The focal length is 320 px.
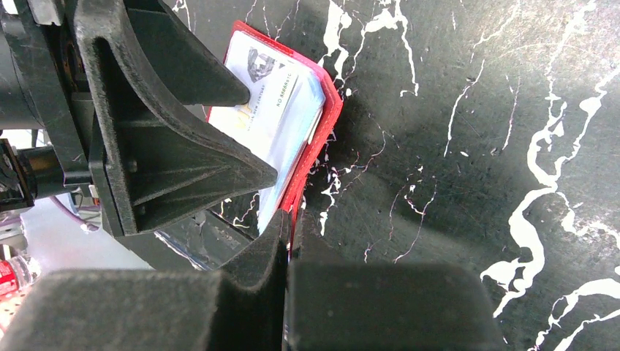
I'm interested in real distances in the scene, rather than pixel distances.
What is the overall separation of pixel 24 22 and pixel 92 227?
435mm

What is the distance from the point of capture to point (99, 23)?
0.083m

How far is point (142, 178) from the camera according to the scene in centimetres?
14.0

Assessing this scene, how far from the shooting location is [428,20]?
17.2 cm

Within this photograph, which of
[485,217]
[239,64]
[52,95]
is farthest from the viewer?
[239,64]

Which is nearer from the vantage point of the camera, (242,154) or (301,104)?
(242,154)

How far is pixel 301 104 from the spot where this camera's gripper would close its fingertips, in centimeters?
8.8

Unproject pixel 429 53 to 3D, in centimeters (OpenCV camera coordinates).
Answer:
(6.6, -7.0, 17.6)

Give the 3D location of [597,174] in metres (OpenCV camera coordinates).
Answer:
(0.137, -0.002, 0.150)

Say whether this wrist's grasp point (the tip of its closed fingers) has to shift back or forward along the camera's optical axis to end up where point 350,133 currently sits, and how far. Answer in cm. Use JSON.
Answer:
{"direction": "forward", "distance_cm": 6.2}

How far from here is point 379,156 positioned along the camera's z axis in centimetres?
20.4

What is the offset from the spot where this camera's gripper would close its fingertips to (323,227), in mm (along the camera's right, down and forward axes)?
(18, 19, 90)

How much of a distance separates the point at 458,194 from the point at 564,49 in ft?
0.280

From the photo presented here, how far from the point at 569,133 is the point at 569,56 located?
0.036 m

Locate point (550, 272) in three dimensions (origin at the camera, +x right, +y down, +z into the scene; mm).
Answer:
(129, 50, 168)

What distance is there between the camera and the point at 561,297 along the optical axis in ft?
0.553

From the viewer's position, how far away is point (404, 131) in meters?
0.192

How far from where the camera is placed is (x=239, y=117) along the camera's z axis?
24.5 centimetres

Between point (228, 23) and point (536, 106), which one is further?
point (228, 23)

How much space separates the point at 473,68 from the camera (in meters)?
0.166

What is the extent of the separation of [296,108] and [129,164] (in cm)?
11.3

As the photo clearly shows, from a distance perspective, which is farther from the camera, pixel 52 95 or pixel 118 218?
pixel 118 218

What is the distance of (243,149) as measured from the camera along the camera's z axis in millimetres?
160

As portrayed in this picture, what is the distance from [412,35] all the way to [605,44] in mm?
85

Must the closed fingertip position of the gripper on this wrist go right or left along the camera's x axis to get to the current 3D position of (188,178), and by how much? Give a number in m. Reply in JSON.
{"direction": "left", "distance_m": 0.050}

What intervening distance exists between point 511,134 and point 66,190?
0.474 metres

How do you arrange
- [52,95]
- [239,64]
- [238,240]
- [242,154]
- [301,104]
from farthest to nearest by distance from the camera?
1. [238,240]
2. [239,64]
3. [301,104]
4. [242,154]
5. [52,95]
